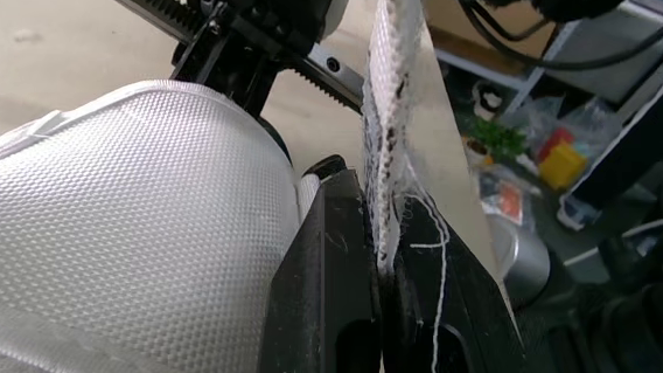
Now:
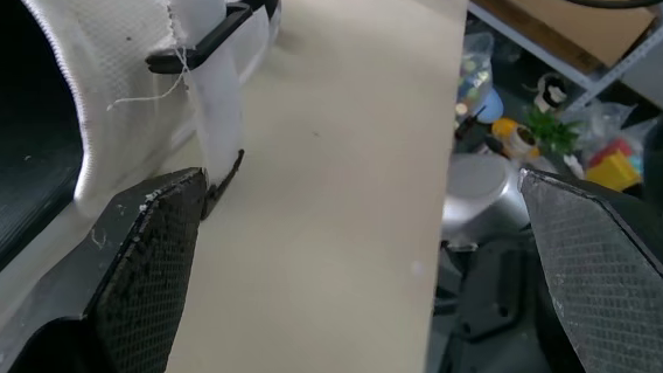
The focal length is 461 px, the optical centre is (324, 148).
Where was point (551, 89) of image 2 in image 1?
[486, 96]
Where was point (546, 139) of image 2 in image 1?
[497, 146]
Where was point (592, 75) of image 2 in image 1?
[520, 76]
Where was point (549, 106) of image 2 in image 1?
[490, 114]
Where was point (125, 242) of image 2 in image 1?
on the gripper
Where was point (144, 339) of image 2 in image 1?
on the gripper
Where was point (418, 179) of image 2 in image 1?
hidden
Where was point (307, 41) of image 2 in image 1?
hidden
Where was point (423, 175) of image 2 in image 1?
hidden
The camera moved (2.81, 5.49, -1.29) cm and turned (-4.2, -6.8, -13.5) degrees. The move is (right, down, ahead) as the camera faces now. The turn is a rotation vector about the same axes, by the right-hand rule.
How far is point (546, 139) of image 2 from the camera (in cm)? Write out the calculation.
In image 1: (497, 146)
Lens distortion: small
Without the rotation = (497, 146) rotated by (4.2, 6.8, 13.5) degrees = (562, 161)
Disparity in y = 161 - 139 = 22 px
Pixels from centre = 161 - 148 = 13 px
Depth = (focal length · move down - pixels from centre · move ahead) / disparity = (461 · 5.49 - 13 · (-1.29)) / 22 = (2530.89 - (-16.77)) / 22 = 2547.66 / 22 = 115.8 cm
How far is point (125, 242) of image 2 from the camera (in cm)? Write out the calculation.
In image 1: it moves with the camera, so can't triangulate
Depth by eye ≈ 6.5 cm
